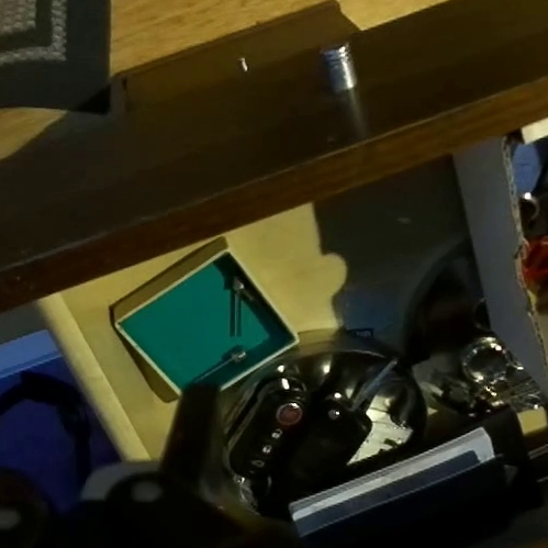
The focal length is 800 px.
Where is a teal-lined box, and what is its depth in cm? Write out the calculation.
Position in the image: (179, 326)
Edge pixels: (138, 364), (260, 288)
Size in the image = √((260 − 138)² + (364 − 288)²) = 144 px
True size ≈ 7.7 cm
Depth = focal length × true size / size in the image = 800 × 7.7 / 144 = 42.8 cm
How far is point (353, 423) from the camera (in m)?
0.49
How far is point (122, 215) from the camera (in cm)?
29.0
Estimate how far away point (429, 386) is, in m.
0.50
